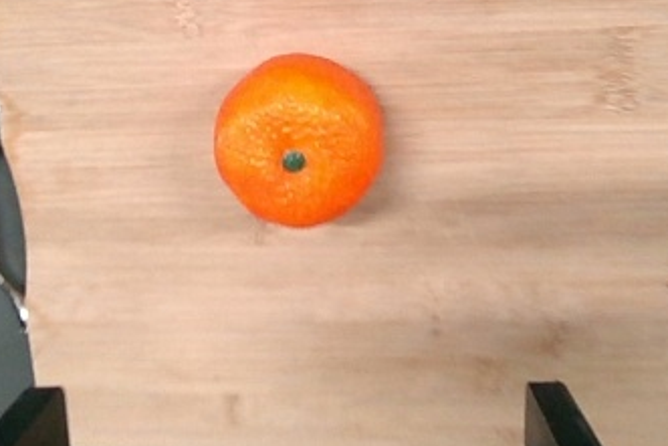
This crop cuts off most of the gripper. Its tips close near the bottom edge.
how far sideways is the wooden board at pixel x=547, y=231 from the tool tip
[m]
Roughly 0.098 m to the right.
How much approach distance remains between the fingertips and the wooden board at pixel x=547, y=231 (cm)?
It's 18.3 cm.
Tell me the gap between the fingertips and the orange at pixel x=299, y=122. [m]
0.142 m away.
